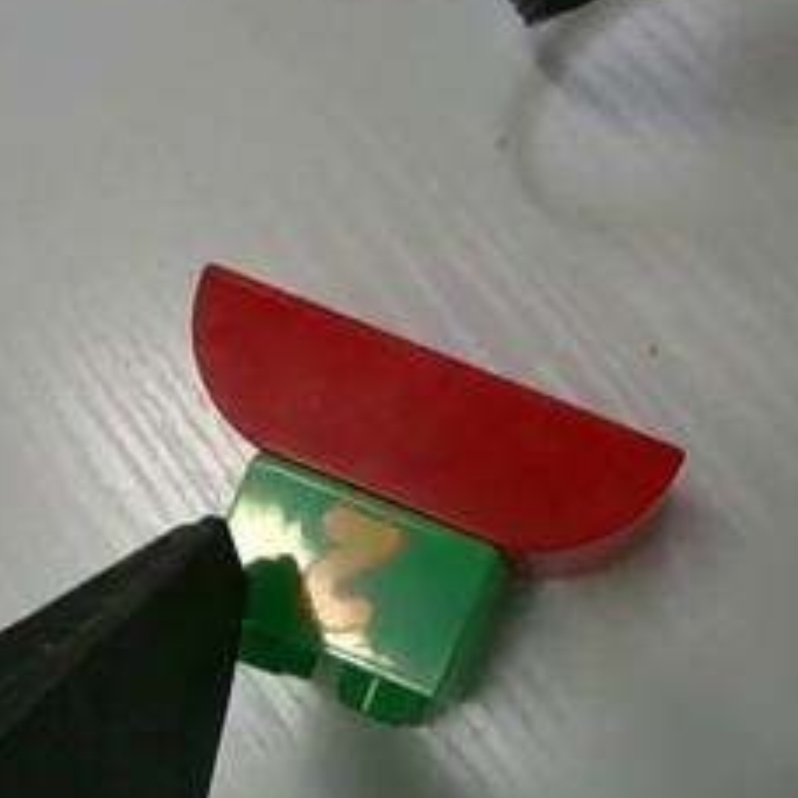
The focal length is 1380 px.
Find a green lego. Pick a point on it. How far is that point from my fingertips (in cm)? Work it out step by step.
Where the fingertips would meet: pixel (528, 568), depth ≈ 14.9 cm
Green lego: pixel (379, 603), depth ≈ 15.8 cm
Forward = object depth - fingertip depth = 15.8 - 14.9 = 0.9 cm
Right of the fingertips ≈ -1.8 cm
Down from the fingertips ≈ 0.5 cm
Distance = sqrt(forward^2 + right^2 + down^2) = sqrt(0.9^2 + (-1.8)^2 + 0.5^2) = 2.1 cm
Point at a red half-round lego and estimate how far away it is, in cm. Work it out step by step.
Location: (474, 449)
Edge pixels: (197, 345), (642, 523)
Size in the image = sqrt((642 - 197)^2 + (523 - 345)^2) = 479 px
Actual size ≈ 5.8 cm
Depth = focal length * actual size / size in the image = 1380 * 5.8 / 479 = 16.7 cm
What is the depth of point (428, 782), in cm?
18.3
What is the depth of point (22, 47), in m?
0.21
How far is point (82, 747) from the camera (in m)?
0.11
